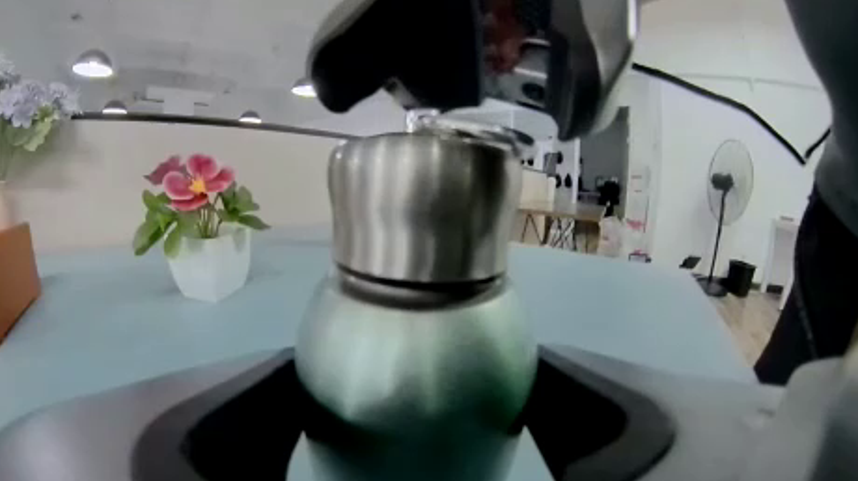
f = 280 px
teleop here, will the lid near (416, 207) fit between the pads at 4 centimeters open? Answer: no
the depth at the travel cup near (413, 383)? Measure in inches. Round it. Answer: 3 inches
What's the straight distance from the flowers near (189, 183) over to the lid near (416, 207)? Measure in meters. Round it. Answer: 0.26 meters
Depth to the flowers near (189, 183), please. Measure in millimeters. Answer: 226 millimeters
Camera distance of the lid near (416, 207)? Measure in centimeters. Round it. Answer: 7 centimeters
